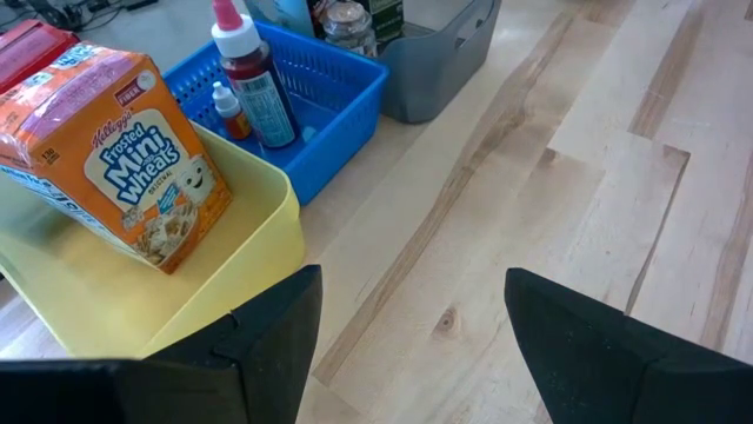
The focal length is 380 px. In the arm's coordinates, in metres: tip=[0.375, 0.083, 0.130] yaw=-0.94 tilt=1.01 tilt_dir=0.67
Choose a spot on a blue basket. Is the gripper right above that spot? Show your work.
Blue basket: at (333, 80)
Going straight down, the gripper lands at: (411, 388)
Error right in the image ≈ -0.052 m
Error up in the image ≈ 0.217 m
Image right, in the arm's axes = (cos(yaw), sin(yaw)) = (cos(-0.94), sin(-0.94)) = (0.590, -0.808)
Image up, in the arm's axes = (-sin(yaw), cos(yaw)) = (0.808, 0.590)
Move = error right × image right + error up × image up = -0.052 × (0.590, -0.808) + 0.217 × (0.808, 0.590) = (0.145, 0.170) m
Goal = tip + move = (0.375, 0.083) + (0.145, 0.170) = (0.520, 0.253) m
Length of the move = √(0.145² + 0.170²) = 0.223 m
Lined up (within 0.02 m)? 0.223 ≥ 0.02, so no
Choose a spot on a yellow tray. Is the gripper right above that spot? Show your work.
Yellow tray: at (115, 307)
Going straight down, the gripper lands at: (411, 388)
Error right in the image ≈ -0.190 m
Error up in the image ≈ 0.051 m
Image right, in the arm's axes = (cos(yaw), sin(yaw)) = (cos(-0.94), sin(-0.94)) = (0.590, -0.808)
Image up, in the arm's axes = (-sin(yaw), cos(yaw)) = (0.808, 0.590)
Move = error right × image right + error up × image up = -0.190 × (0.590, -0.808) + 0.051 × (0.808, 0.590) = (-0.071, 0.184) m
Goal = tip + move = (0.375, 0.083) + (-0.071, 0.184) = (0.304, 0.267) m
Length of the move = √((-0.071)² + 0.184²) = 0.197 m
Lined up (within 0.02 m)? 0.197 ≥ 0.02, so no
